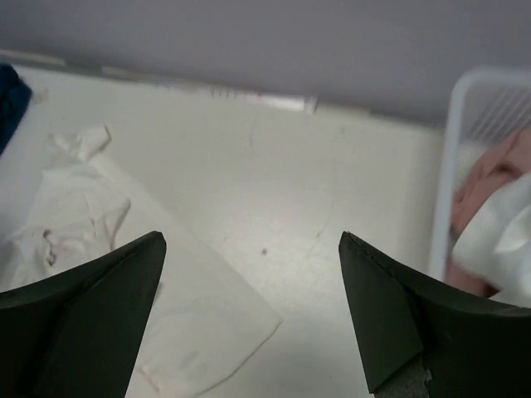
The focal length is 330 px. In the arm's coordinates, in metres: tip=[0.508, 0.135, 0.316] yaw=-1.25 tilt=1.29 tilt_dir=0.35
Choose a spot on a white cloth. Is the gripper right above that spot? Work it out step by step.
White cloth: at (78, 211)
Where the gripper would land: (282, 304)
Gap right in the image ≈ -0.299 m
Gap up in the image ≈ 0.132 m
Image right, in the arm's axes = (cos(yaw), sin(yaw)) = (cos(-1.25), sin(-1.25)) = (0.315, -0.949)
Image up, in the arm's axes = (-sin(yaw), cos(yaw)) = (0.949, 0.315)
Move = gap right × image right + gap up × image up = -0.299 × (0.315, -0.949) + 0.132 × (0.949, 0.315) = (0.031, 0.325) m
New position = tip + move = (0.508, 0.135) + (0.031, 0.325) = (0.539, 0.460) m
Distance to move = √(0.031² + 0.325²) = 0.326 m
Lined up (within 0.02 m)? 0.326 ≥ 0.02, so no
